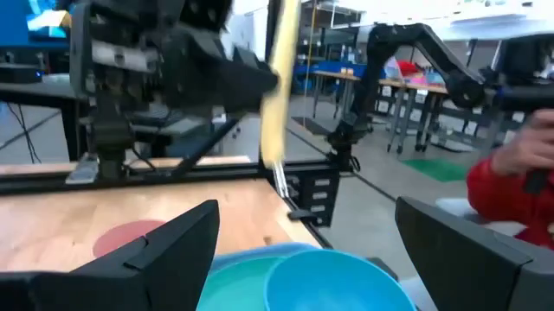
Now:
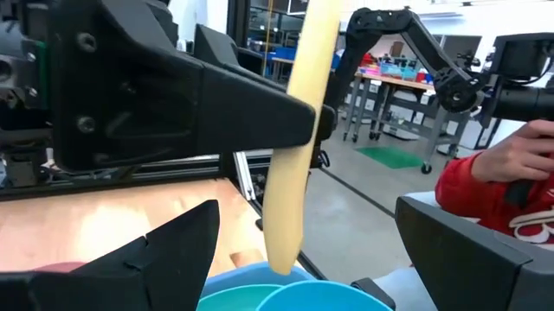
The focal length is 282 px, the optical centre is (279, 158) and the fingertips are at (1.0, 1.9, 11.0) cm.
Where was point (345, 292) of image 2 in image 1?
[351, 261]
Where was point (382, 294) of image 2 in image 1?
[386, 268]
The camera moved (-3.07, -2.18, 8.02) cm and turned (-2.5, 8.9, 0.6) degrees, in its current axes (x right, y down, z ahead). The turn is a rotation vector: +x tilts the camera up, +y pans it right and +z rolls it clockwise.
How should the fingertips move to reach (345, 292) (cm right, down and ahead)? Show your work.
Same point in image 1: (351, 261)
Lens distortion: small
With the camera's turn undone = (351, 261) rotated by (2.5, -8.9, -0.6) degrees = (306, 244)
Parallax in y = 244 − 292 = -48 px
Pixels from centre = 244 − 158 = 86 px
Depth = (focal length × move down − pixels from centre × move ahead) / parallax = (282 × (-2.18) − 86 × 8.02) / (-48) = (-614.76 − 689.72) / (-48) = -1304.48 / (-48) = 27.2 cm
Right of the camera ≈ 6.5 cm
Down from the camera ≈ 13.0 cm
Offset = (right, down, depth) − fingertips = (6.5, 13.0, 27.2) − (1.0, 1.9, 11.0) = (5.5, 11.1, 16.2) cm
Is that point where the fingertips would close? no
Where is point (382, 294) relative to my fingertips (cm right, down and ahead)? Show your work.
Same point in image 1: (386, 268)
Lens distortion: small
With the camera's turn undone = (386, 268) rotated by (2.5, -8.9, -0.6) degrees = (338, 249)
Parallax in y = 249 − 294 = -45 px
Pixels from centre = 249 − 158 = 91 px
Depth = (focal length × move down − pixels from centre × move ahead) / parallax = (282 × (-2.18) − 91 × 8.02) / (-45) = (-614.76 − 729.82) / (-45) = -1344.58 / (-45) = 29.9 cm
Right of the camera ≈ 11.0 cm
Down from the camera ≈ 14.6 cm
Offset = (right, down, depth) − fingertips = (11.0, 14.6, 29.9) − (1.0, 1.9, 11.0) = (10.0, 12.7, 18.9) cm
Is that point where the fingertips would close? no
